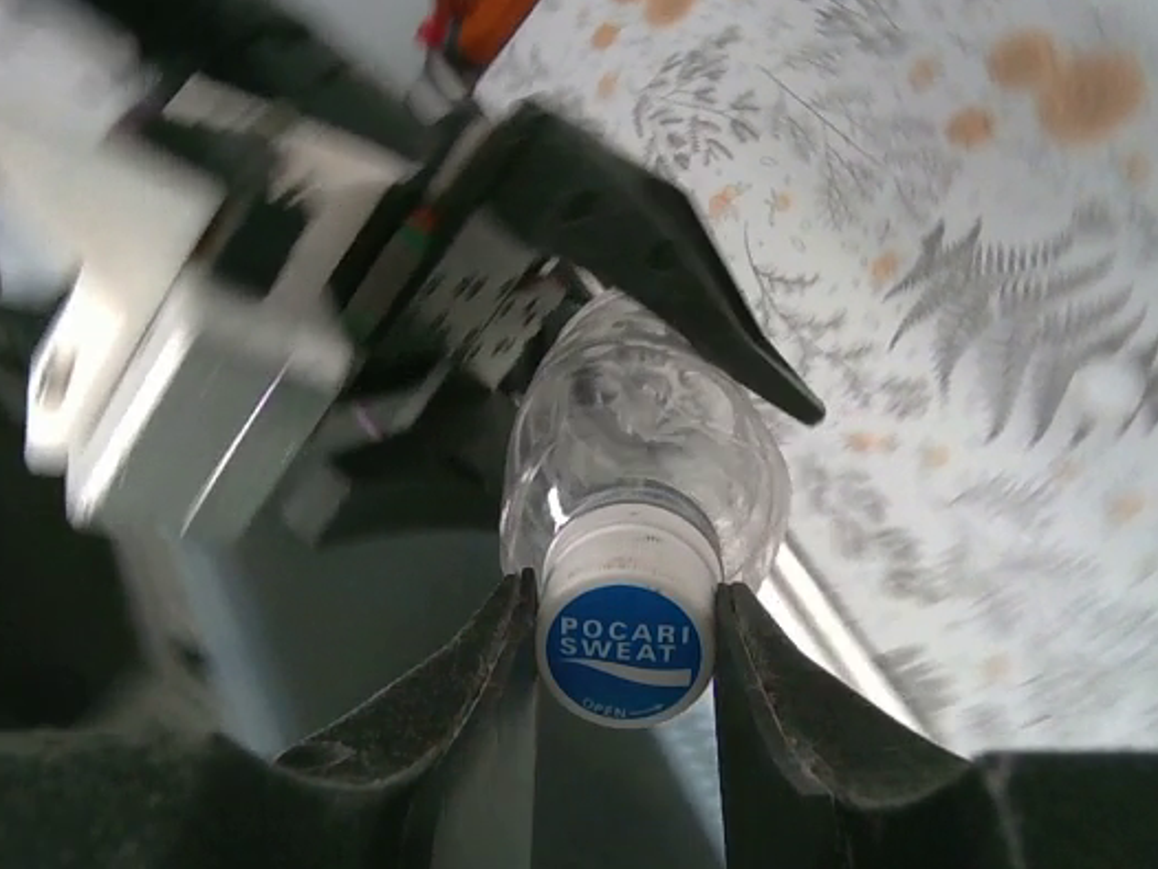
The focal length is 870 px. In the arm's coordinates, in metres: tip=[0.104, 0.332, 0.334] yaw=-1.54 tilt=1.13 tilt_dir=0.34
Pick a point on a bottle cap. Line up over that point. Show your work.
Bottle cap: pixel (624, 641)
Going straight down, the gripper lands at: (632, 593)
Gap right in the picture ≈ 0.020 m
Gap up in the picture ≈ -0.008 m
Picture right, in the arm's axes = (cos(yaw), sin(yaw)) = (cos(-1.54), sin(-1.54)) = (0.031, -1.000)
Picture up, in the arm's axes = (-sin(yaw), cos(yaw)) = (1.000, 0.031)
Move = gap right · picture right + gap up · picture up = 0.020 · (0.031, -1.000) + (-0.008) · (1.000, 0.031) = (-0.007, -0.020) m
Goal = tip + move = (0.104, 0.332) + (-0.007, -0.020) = (0.097, 0.312) m
Length of the move = √((-0.007)² + (-0.020)²) = 0.021 m
Lined up already (within 0.02 m)? 0.021 ≥ 0.02, so no
